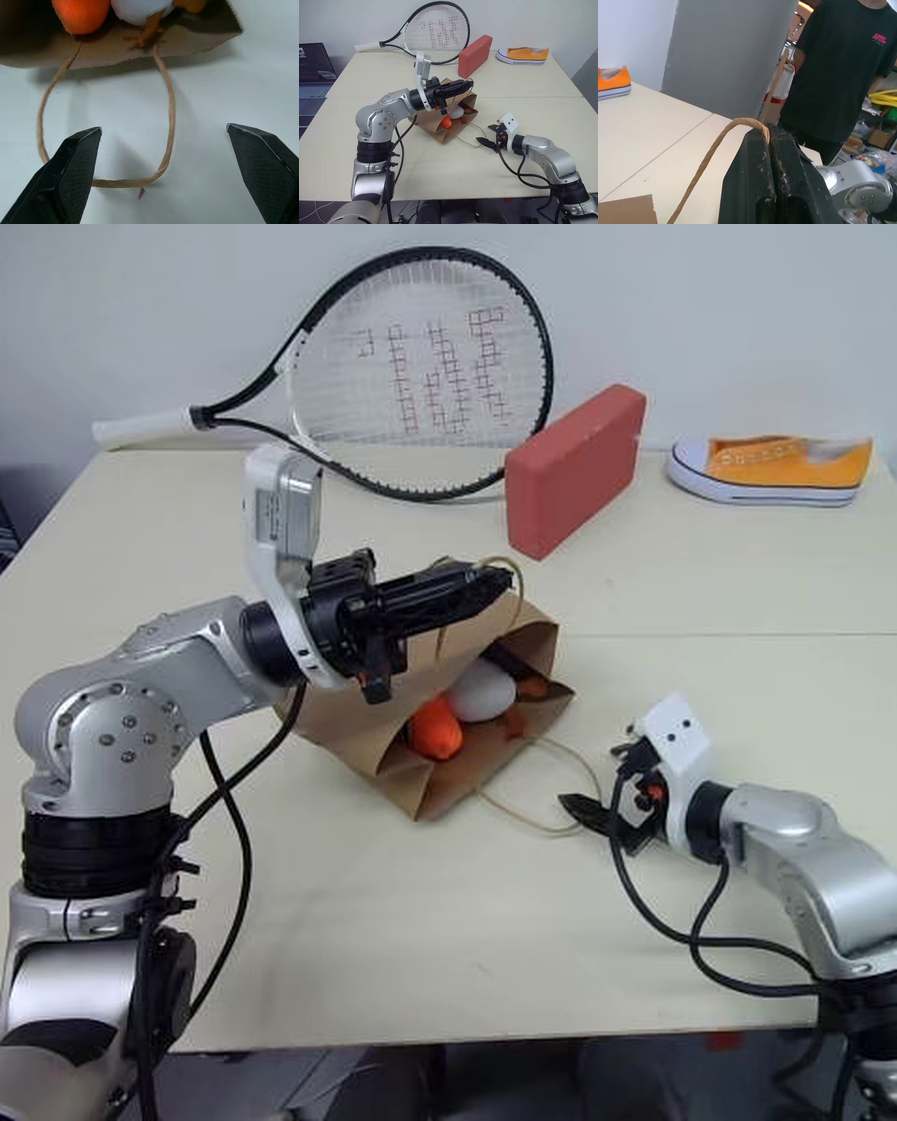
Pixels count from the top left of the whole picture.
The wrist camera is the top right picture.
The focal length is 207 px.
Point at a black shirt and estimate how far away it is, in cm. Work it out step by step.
Location: (842, 69)
Opposite edges: (808, 133), (867, 7)
Apparent size = sqrt((867 - 808)^2 + (133 - 7)^2) = 139 px
True size ≈ 58.4 cm
Depth = focal length * true size / apparent size = 207 * 58.4 / 139 = 87.0 cm
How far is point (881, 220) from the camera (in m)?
0.294
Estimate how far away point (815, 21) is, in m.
0.880
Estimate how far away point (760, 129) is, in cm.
8.3
